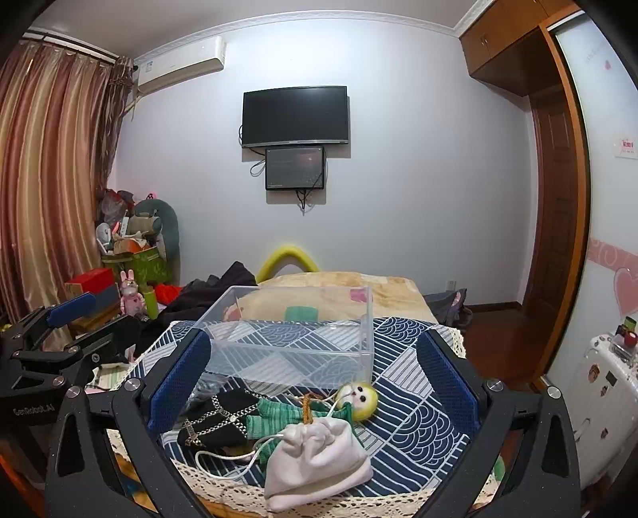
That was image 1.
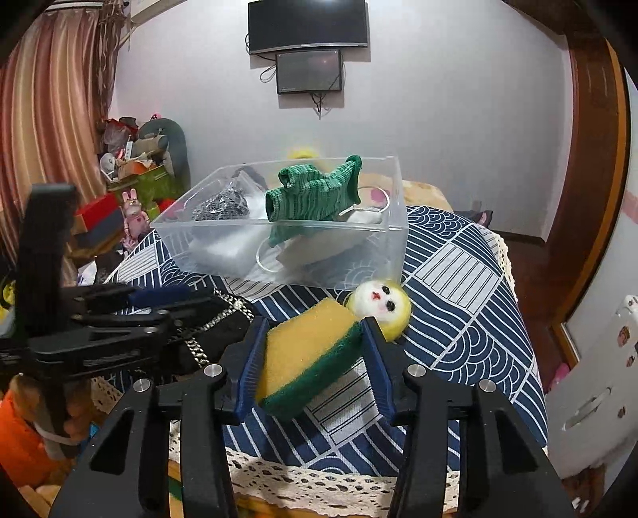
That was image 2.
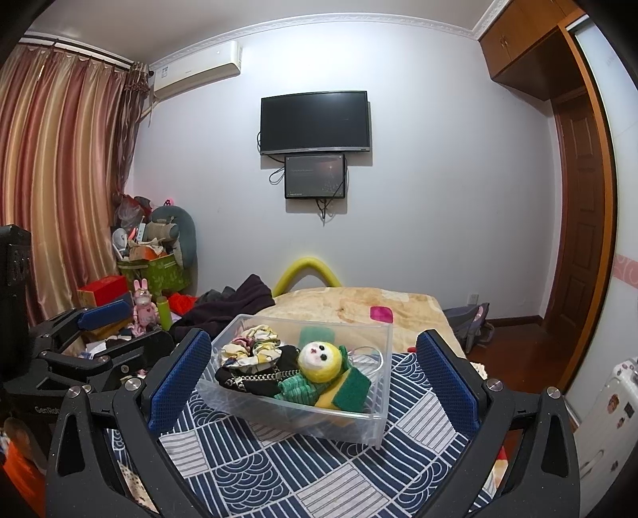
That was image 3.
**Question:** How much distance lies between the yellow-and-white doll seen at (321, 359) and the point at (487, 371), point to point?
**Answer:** ~60.9 inches

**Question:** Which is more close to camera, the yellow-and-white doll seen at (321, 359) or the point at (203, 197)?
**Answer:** the yellow-and-white doll seen at (321, 359)

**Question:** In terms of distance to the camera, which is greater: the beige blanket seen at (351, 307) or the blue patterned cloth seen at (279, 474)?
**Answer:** the beige blanket

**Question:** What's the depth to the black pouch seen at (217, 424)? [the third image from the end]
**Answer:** ~7.9 inches

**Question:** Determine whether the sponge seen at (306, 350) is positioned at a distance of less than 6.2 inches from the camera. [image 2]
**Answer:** yes

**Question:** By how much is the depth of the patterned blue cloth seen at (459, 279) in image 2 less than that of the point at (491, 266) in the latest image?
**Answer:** 51.3 inches

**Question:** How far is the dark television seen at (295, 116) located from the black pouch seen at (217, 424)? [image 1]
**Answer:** ~66.3 inches

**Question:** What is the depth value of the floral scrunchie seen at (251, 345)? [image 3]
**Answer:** ~11.8 inches

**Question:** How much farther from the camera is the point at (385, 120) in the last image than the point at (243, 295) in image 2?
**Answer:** 45.5 inches

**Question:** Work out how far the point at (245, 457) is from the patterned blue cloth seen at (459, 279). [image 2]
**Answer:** ~9.0 inches

